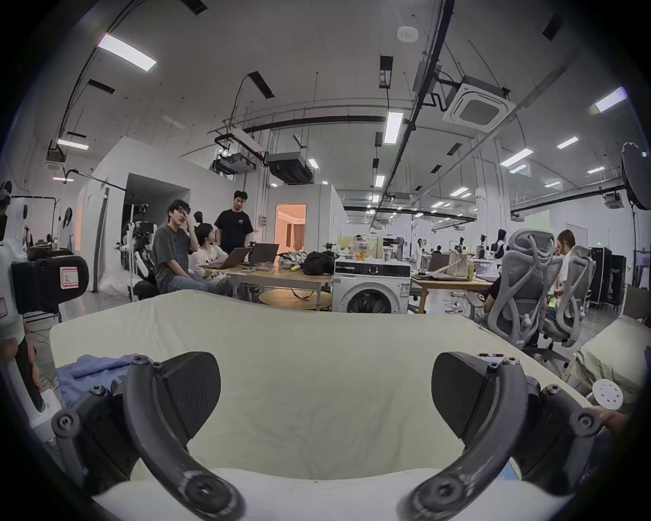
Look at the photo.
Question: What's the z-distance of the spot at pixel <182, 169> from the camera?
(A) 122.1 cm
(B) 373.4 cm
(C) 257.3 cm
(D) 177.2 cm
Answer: B

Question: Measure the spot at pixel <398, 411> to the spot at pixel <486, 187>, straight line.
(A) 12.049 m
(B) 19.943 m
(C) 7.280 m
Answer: C

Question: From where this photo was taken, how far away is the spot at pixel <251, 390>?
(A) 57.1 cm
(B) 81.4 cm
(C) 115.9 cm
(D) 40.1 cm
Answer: D

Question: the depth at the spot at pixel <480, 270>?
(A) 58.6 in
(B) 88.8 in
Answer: A

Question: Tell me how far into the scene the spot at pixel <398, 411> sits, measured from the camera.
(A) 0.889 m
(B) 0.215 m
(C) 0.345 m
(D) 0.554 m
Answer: C

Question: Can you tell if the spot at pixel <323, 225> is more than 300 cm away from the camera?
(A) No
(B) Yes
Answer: B

